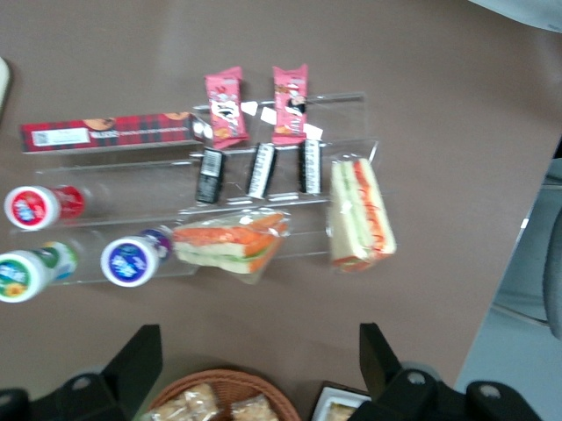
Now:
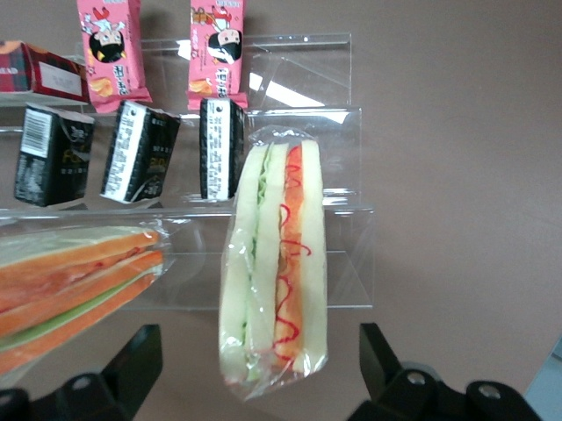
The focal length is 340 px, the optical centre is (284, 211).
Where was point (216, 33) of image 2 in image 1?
[290, 98]
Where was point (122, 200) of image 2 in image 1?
[259, 197]
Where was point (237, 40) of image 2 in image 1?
[303, 102]
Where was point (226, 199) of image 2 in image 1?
[318, 192]
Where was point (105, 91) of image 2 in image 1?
[223, 135]
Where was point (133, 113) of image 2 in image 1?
[265, 149]
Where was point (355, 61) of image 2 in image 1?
[366, 107]
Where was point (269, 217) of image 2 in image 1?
[354, 195]
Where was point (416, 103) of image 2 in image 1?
[405, 130]
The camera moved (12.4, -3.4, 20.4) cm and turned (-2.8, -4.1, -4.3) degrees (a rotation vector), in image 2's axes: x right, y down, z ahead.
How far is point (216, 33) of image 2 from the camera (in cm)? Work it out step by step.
In image 1: (290, 98)
Lens distortion: small
Without the rotation = (290, 98) rotated by (2.8, 4.1, 4.3) degrees = (324, 80)
Shift in x = 324 − 216 = 108 px
Pixels from centre = 324 − 284 = 40 px
Depth = (focal length × move right − pixels from centre × move ahead) / shift = (340 × 12.4 − 40 × 20.4) / 108 = (4216 − 816) / 108 = 3400 / 108 = 31.5 cm
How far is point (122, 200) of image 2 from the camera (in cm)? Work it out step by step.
In image 1: (259, 197)
Lens distortion: small
Without the rotation = (259, 197) rotated by (2.8, 4.1, 4.3) degrees = (285, 179)
Shift in x = 285 − 122 = 163 px
Pixels from centre = 285 − 284 = 1 px
Depth = (focal length × move right − pixels from centre × move ahead) / shift = (340 × 12.4 − 1 × 20.4) / 163 = (4216 − 20.4) / 163 = 4195.6 / 163 = 25.7 cm
